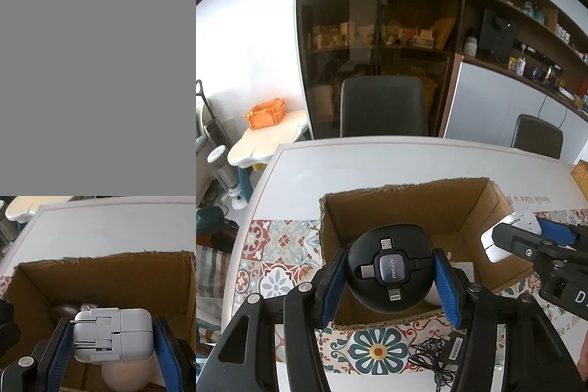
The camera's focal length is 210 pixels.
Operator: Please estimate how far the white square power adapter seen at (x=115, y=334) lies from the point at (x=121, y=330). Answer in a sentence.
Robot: Going straight from the white square power adapter seen at (x=115, y=334) to the point at (x=121, y=330) covers 0.4 cm.
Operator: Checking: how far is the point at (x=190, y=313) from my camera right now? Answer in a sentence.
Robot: The camera sees the point at (x=190, y=313) at a depth of 25.1 cm.
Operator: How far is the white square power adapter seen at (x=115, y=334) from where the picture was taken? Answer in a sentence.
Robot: Looking through the camera, the white square power adapter seen at (x=115, y=334) is about 11.3 cm away.
